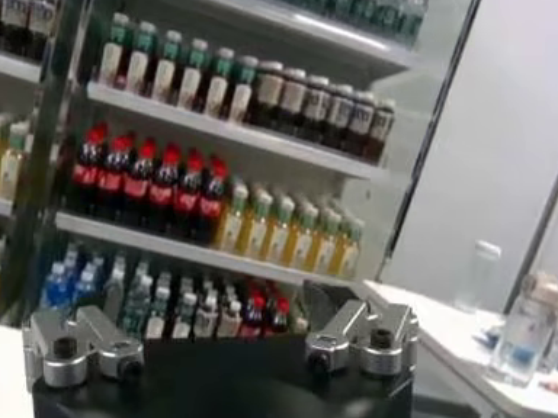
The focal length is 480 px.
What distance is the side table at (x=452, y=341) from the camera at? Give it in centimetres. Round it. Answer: 98
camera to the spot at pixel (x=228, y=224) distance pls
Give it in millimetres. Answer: 1358
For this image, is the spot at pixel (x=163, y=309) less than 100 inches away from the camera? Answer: Yes.
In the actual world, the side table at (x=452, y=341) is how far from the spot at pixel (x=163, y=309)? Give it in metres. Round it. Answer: 0.76
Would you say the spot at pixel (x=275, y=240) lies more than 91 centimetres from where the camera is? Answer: Yes.
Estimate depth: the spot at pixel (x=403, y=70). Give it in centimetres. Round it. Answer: 149
